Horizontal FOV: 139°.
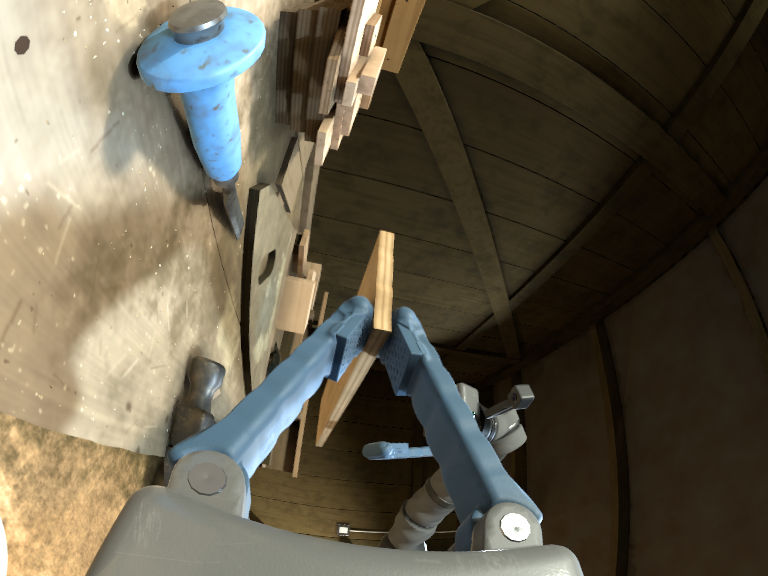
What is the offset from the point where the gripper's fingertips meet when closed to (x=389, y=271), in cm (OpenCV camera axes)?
(0.7, -3.1, 0.5)

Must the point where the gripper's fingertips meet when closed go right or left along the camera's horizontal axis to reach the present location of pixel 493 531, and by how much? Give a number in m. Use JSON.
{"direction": "right", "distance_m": 0.031}

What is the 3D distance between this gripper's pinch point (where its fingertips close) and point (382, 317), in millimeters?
17

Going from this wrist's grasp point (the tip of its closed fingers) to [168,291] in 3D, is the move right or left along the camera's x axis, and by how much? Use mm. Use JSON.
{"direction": "left", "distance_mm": 127}

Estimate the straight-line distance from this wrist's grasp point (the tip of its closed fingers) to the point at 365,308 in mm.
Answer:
21

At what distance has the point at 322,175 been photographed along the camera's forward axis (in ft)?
3.189

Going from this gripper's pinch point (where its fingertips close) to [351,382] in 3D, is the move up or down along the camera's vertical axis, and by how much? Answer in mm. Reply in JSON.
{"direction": "down", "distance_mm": 43}

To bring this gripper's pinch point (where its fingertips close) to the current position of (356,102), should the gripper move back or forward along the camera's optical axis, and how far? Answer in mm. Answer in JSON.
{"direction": "forward", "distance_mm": 110}

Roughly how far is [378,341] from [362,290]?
0.068 meters

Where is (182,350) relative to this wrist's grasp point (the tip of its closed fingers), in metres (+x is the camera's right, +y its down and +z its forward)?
(-0.142, 0.024, 0.020)

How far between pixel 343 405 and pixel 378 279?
0.128 meters

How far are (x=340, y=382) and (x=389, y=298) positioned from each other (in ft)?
0.366

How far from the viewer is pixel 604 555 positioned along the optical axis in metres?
0.947

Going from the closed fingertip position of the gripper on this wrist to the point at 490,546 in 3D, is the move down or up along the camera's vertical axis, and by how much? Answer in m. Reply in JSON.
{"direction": "down", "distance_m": 0.040}

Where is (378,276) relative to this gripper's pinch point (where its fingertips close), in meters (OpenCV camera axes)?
(0.001, -0.028, 0.001)

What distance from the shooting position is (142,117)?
9.4 centimetres

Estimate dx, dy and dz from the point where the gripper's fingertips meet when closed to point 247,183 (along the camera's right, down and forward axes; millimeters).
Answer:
(-124, -120, 93)

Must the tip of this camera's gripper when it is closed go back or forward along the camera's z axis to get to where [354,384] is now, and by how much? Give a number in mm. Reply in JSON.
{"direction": "forward", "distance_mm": 35}

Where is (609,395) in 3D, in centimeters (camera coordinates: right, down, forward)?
(117.3, 55.9, 129.4)

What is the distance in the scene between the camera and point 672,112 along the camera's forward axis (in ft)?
1.868
